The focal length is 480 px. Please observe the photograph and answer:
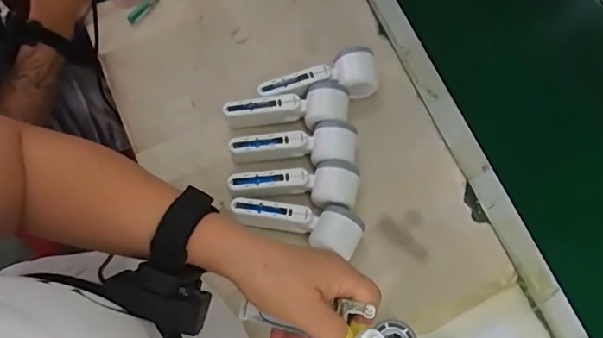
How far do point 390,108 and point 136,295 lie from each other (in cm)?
46.9

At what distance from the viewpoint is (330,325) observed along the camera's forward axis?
325mm

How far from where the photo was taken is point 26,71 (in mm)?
642

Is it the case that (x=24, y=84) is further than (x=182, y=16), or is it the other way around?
(x=182, y=16)

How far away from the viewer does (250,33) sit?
0.722 m

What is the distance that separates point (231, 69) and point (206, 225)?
415 mm

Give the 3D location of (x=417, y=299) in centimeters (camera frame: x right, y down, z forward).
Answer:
(15.0, 16.9, 60.8)

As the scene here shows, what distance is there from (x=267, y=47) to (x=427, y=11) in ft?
0.897

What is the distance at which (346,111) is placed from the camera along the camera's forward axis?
2.128 feet

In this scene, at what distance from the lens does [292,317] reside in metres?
0.323

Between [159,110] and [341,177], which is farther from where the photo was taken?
[159,110]

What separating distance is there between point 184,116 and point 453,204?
0.391 m

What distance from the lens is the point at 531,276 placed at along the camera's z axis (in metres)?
0.620

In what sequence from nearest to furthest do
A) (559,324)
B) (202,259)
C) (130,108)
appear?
(202,259)
(559,324)
(130,108)

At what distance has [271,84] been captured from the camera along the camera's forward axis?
0.662 metres

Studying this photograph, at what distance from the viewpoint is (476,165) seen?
0.665 m

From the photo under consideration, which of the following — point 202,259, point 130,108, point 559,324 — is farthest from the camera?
point 130,108

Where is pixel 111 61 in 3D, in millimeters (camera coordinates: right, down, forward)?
(-264, -148, 686)

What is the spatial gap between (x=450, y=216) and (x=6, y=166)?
51.5 cm

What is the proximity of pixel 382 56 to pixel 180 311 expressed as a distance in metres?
0.504

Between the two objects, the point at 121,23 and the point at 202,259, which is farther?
the point at 121,23

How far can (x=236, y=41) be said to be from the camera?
716 millimetres

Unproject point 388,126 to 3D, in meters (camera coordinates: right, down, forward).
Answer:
(0.122, -0.058, 0.680)
